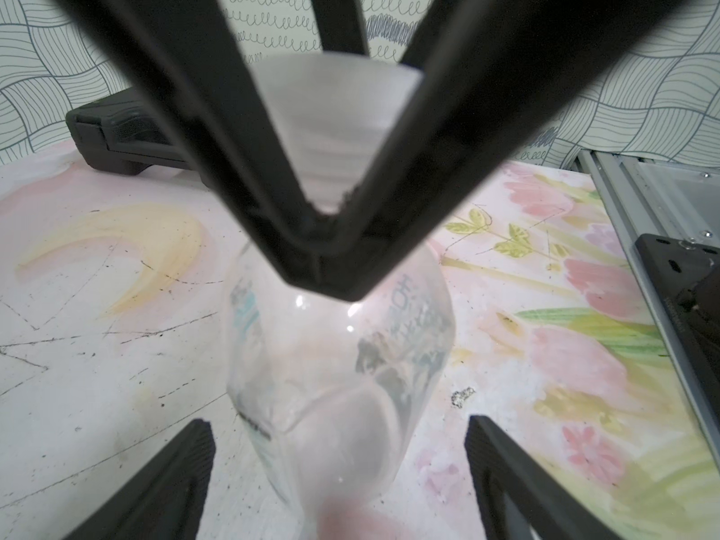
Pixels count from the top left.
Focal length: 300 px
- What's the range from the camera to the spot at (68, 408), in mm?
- about 171 millimetres
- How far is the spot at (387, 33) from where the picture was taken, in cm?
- about 45.5 centimetres
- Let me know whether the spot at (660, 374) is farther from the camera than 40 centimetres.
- no
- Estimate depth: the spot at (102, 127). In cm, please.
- about 31.0 centimetres
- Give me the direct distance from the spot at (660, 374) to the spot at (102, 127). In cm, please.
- about 53.8 centimetres
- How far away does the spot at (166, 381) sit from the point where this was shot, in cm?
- about 18.8 centimetres
